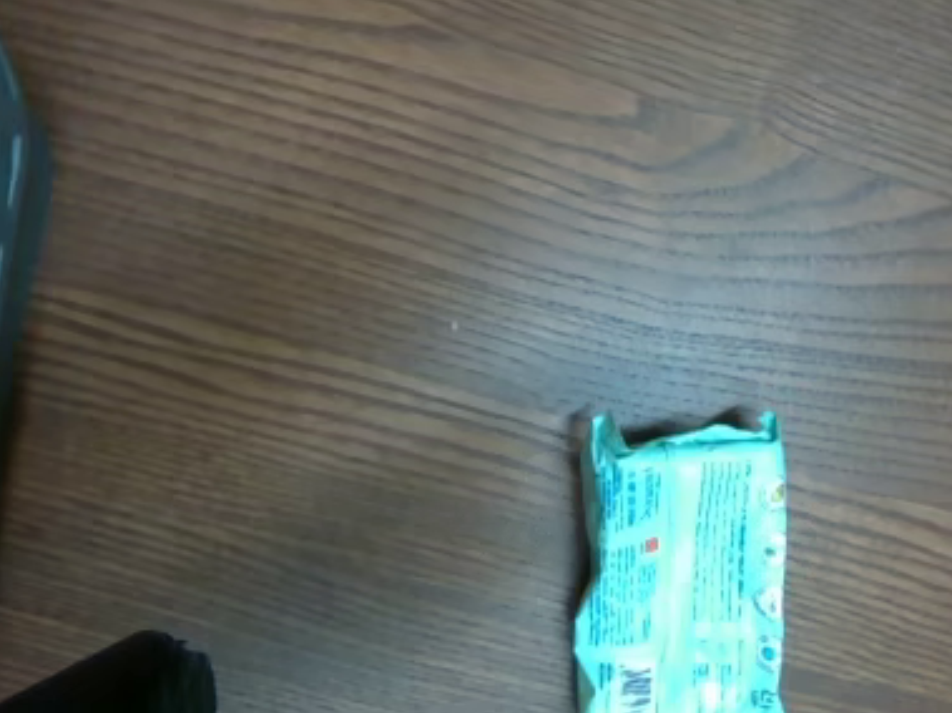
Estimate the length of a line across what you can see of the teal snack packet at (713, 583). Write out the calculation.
True size ~ 6.6 cm
Edge pixels: (594, 583), (782, 583)
Size in the image = 782 - 594 = 188 px
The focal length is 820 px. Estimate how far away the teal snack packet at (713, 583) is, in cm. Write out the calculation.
Depth = focal length * true size / size in the image = 820 * 6.6 / 188 = 28.8 cm
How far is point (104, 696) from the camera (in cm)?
7.9
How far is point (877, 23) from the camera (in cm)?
31.4
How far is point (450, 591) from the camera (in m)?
0.299
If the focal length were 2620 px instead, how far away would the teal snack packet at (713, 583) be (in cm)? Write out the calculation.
Depth = focal length * true size / size in the image = 2620 * 6.6 / 188 = 92.0 cm
